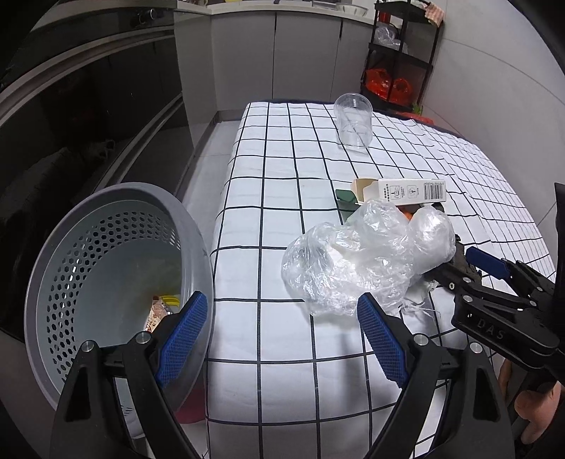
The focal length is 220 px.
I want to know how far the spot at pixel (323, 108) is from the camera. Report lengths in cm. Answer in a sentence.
The spot at pixel (323, 108) sits 38.7 cm from the camera.
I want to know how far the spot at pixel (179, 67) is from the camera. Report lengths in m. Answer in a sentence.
The spot at pixel (179, 67) has a depth from the camera of 0.556 m.
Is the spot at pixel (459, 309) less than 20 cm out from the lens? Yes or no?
Yes
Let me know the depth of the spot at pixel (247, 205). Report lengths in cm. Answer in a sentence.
The range from the camera to the spot at pixel (247, 205) is 21.5 cm.
